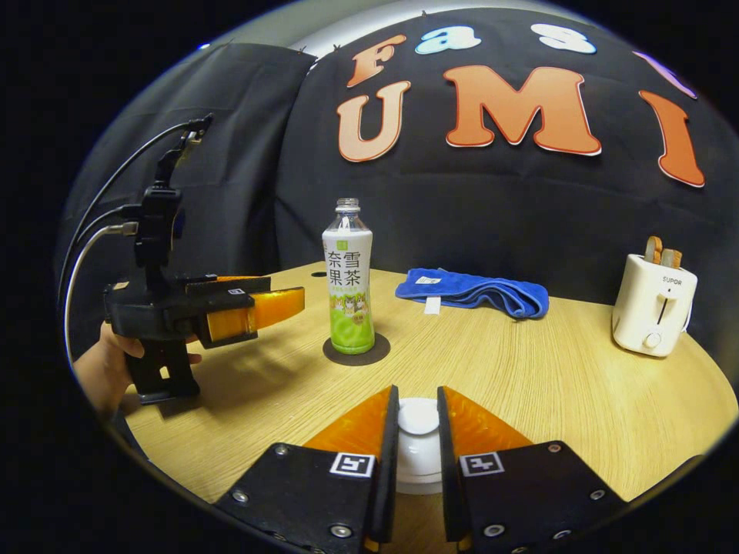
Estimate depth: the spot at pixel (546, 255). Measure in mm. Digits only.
415
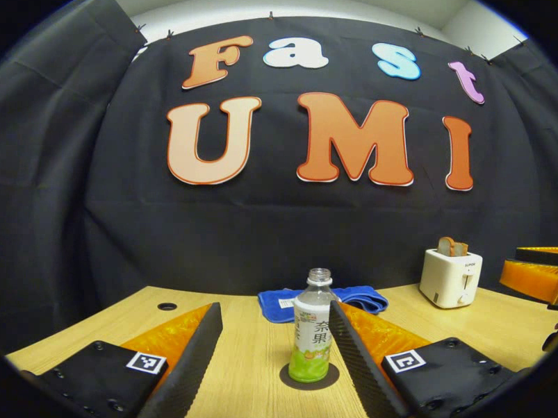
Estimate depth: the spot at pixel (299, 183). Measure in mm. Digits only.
569
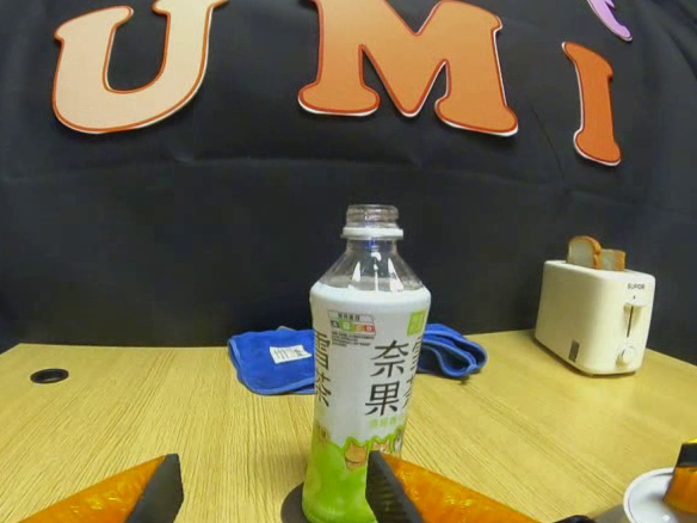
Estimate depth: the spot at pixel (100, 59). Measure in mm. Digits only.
422
